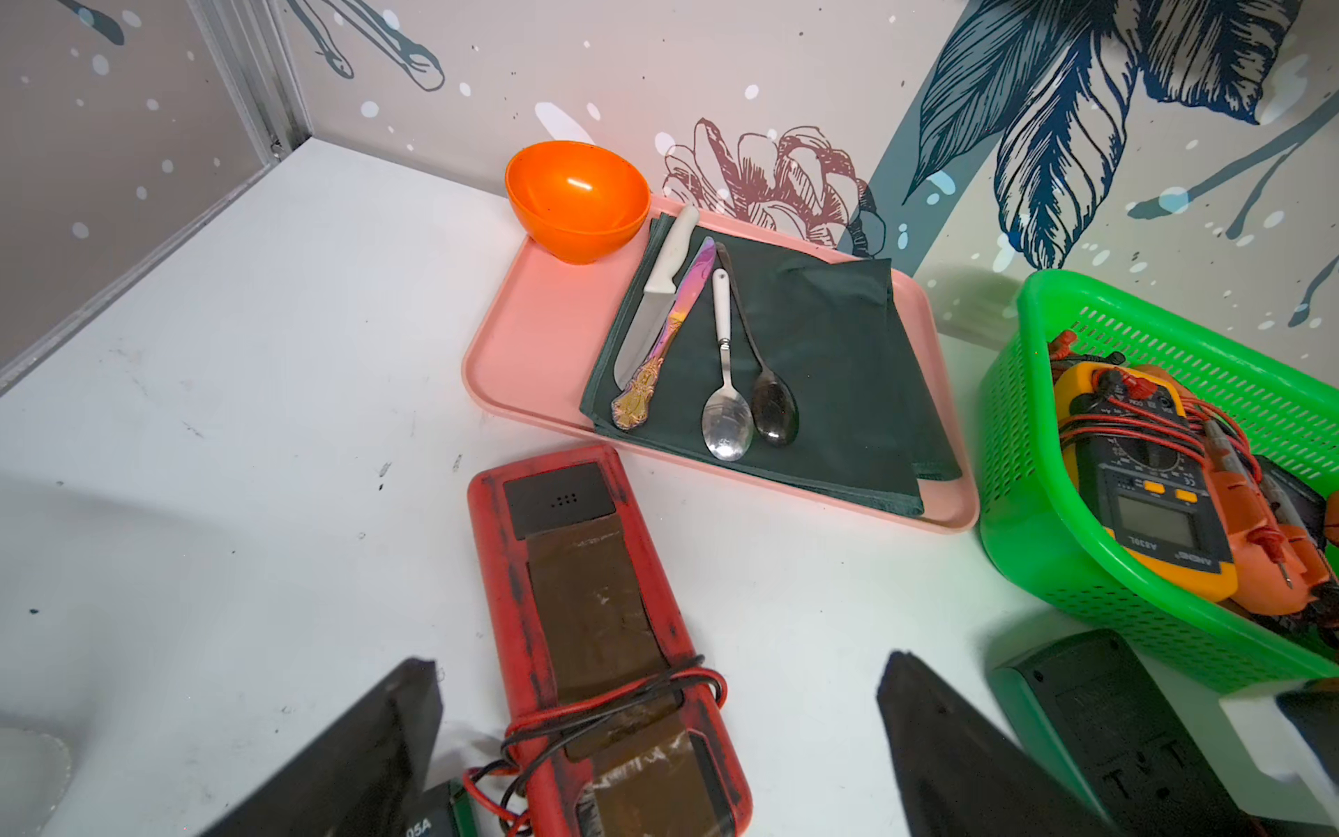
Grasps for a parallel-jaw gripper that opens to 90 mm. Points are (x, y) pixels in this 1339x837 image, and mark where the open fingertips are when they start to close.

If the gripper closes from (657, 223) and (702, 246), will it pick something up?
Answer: Yes

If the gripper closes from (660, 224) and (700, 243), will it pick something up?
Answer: Yes

